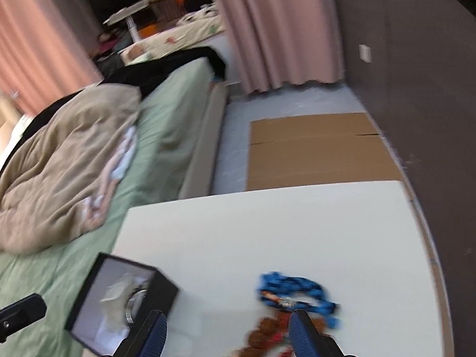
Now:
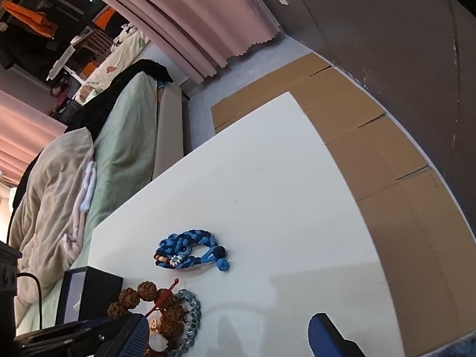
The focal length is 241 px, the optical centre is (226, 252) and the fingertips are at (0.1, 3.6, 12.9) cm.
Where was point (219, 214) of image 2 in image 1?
[322, 267]
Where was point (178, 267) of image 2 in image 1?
[290, 309]
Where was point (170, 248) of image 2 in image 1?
[275, 287]
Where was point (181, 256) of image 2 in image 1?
[292, 300]
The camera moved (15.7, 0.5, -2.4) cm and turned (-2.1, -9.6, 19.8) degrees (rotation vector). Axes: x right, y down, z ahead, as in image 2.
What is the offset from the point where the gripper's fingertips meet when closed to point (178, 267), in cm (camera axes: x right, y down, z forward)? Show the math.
In image 1: (290, 309)
Lens distortion: small
Corrected for the turn = (290, 309) rotated by (2.1, 9.6, -19.8) degrees = (350, 270)
Parallax in x = 350 - 178 = 172 px
Pixels from centre = 350 - 226 = 124 px
Depth = (focal length * move right - pixels from centre * move ahead) / parallax = (241 * 15.7 - 124 * (-2.4)) / 172 = (3783.7 - (-297.6)) / 172 = 4081.3 / 172 = 23.7 cm
Right of the camera = (x - centre x) * depth / focal length = (178 - 226) * 23.7 / 241 = -4.7 cm
Down from the camera = (y - centre y) * depth / focal length = (267 - 252) * 23.7 / 241 = 1.5 cm
From the fingertips = (right, down, depth) - fingertips = (-4.7, 1.5, 23.7) - (0.1, 3.6, 12.9) = (-4.8, -2.1, 10.8) cm
Between the fingers? no
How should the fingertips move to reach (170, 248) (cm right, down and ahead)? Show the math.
In image 1: (275, 287)
Lens distortion: small
Corrected for the turn = (275, 287) rotated by (2.1, 9.6, -19.8) degrees = (326, 253)
Parallax in x = 326 - 170 = 156 px
Pixels from centre = 326 - 226 = 100 px
Depth = (focal length * move right - pixels from centre * move ahead) / parallax = (241 * 15.7 - 100 * (-2.4)) / 156 = (3783.7 - (-240)) / 156 = 4023.7 / 156 = 25.8 cm
Right of the camera = (x - centre x) * depth / focal length = (170 - 226) * 25.8 / 241 = -6.0 cm
Down from the camera = (y - centre y) * depth / focal length = (248 - 252) * 25.8 / 241 = -0.4 cm
From the fingertips = (right, down, depth) - fingertips = (-6.0, -0.4, 25.8) - (0.1, 3.6, 12.9) = (-6.1, -4.0, 12.9) cm
Between the fingers? no
